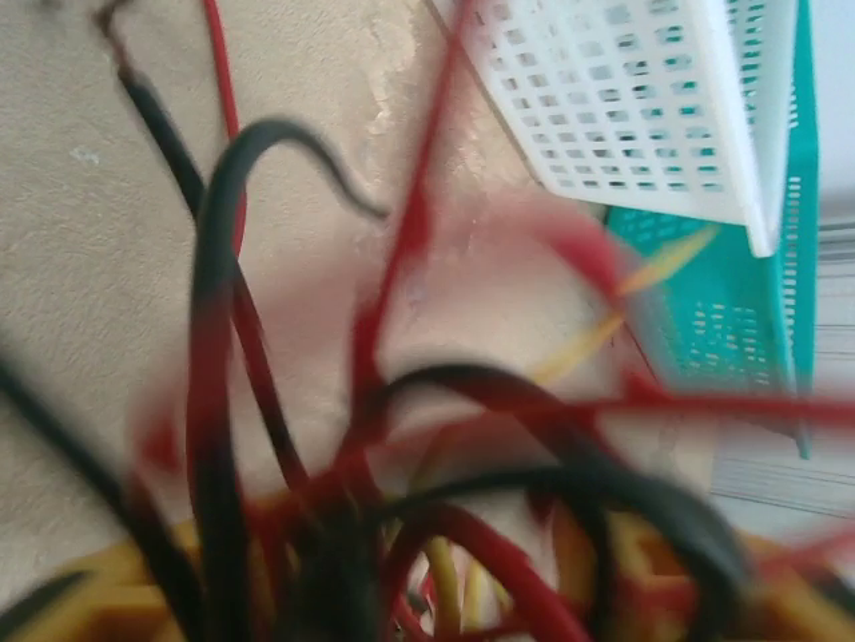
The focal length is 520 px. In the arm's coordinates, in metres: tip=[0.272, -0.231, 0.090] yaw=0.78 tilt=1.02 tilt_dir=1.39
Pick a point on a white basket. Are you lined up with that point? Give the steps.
White basket: at (636, 103)
Where the gripper would land if it went straight down: (206, 455)
Gap right in the image ≈ 0.116 m
Gap up in the image ≈ 0.116 m
Image right, in the arm's axes = (cos(yaw), sin(yaw)) = (cos(0.78), sin(0.78)) = (0.711, 0.703)
Image up, in the arm's axes = (-sin(yaw), cos(yaw)) = (-0.703, 0.711)
Move = gap right · image right + gap up · image up = 0.116 · (0.711, 0.703) + 0.116 · (-0.703, 0.711) = (0.001, 0.164) m
Target = tip + move = (0.272, -0.231) + (0.001, 0.164) = (0.273, -0.067) m
Distance to move = √(0.001² + 0.164²) = 0.164 m
Lined up (within 0.02 m)? 0.164 ≥ 0.02, so no
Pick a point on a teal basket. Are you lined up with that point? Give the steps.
Teal basket: at (731, 321)
Where the gripper would land if it went straight down: (206, 455)
Gap right in the image ≈ 0.259 m
Gap up in the image ≈ 0.042 m
Image right, in the arm's axes = (cos(yaw), sin(yaw)) = (cos(0.78), sin(0.78)) = (0.711, 0.703)
Image up, in the arm's axes = (-sin(yaw), cos(yaw)) = (-0.703, 0.711)
Move = gap right · image right + gap up · image up = 0.259 · (0.711, 0.703) + 0.042 · (-0.703, 0.711) = (0.155, 0.212) m
Target = tip + move = (0.272, -0.231) + (0.155, 0.212) = (0.427, -0.019) m
Distance to move = √(0.155² + 0.212²) = 0.263 m
Lined up (within 0.02 m)? 0.263 ≥ 0.02, so no
